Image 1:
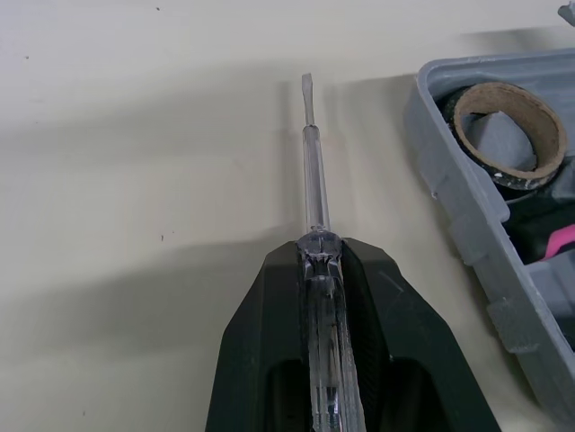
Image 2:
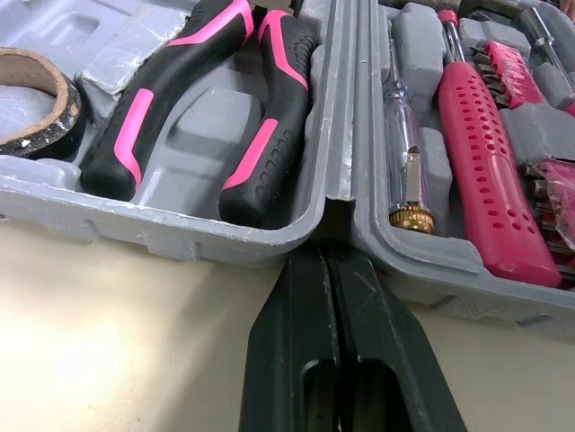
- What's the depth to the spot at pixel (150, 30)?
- ~117 mm
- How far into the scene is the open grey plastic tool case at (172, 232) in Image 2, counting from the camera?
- ~78 mm
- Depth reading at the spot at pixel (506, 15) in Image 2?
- ~190 mm
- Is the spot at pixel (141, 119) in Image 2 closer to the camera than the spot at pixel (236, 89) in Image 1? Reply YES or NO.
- YES
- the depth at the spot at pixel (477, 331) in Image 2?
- ~95 mm
